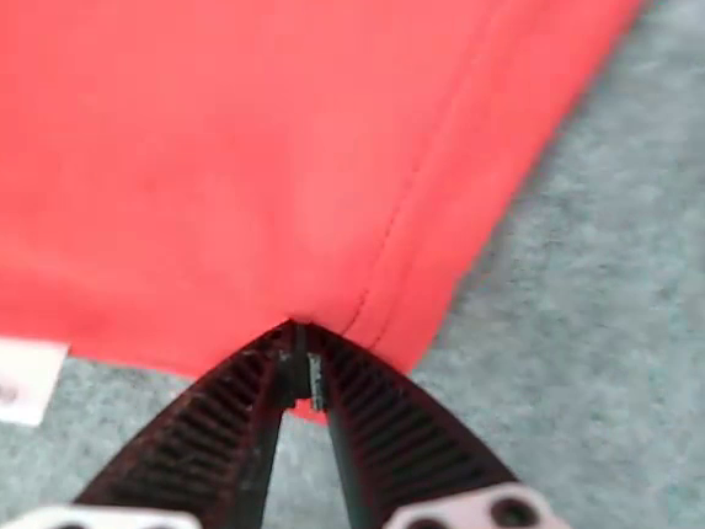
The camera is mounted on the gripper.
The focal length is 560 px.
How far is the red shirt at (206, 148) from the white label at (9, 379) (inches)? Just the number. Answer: 3.2
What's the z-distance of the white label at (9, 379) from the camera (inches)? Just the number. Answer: 5.7
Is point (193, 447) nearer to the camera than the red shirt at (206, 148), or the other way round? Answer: point (193, 447)
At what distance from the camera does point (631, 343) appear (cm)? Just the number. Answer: 14.4
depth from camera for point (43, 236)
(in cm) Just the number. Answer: 13.0
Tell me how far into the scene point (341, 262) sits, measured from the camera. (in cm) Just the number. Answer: 13.2
